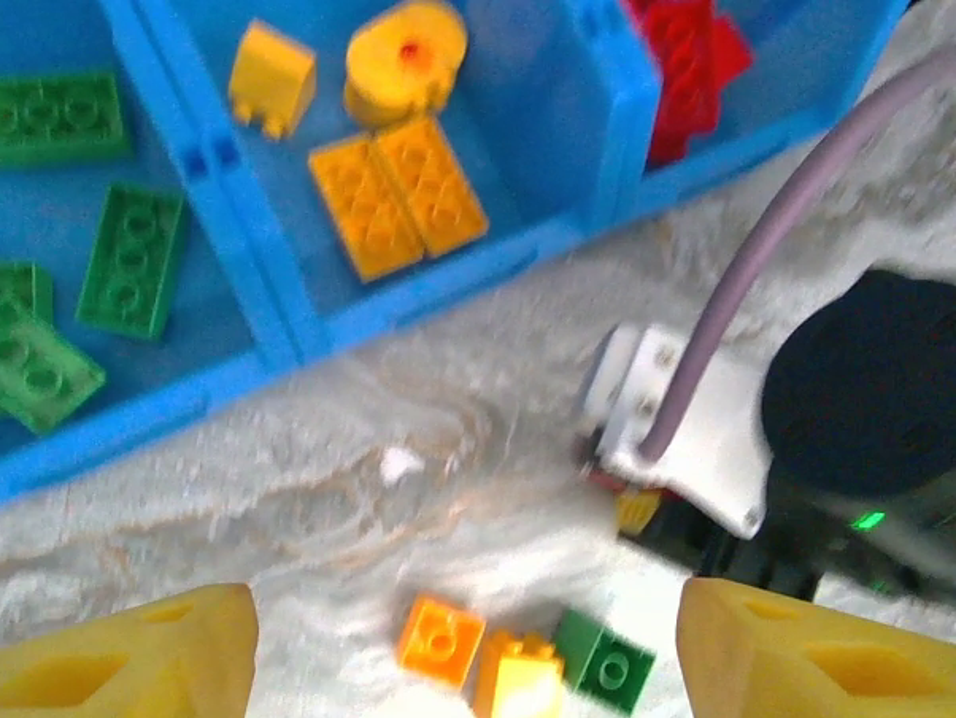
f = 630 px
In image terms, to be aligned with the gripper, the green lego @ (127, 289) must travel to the right.
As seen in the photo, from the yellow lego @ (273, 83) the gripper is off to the right.
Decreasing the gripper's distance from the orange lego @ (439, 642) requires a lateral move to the left.
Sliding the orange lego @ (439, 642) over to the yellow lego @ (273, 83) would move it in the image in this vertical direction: up.
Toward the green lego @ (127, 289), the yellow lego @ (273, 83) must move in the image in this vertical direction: down.
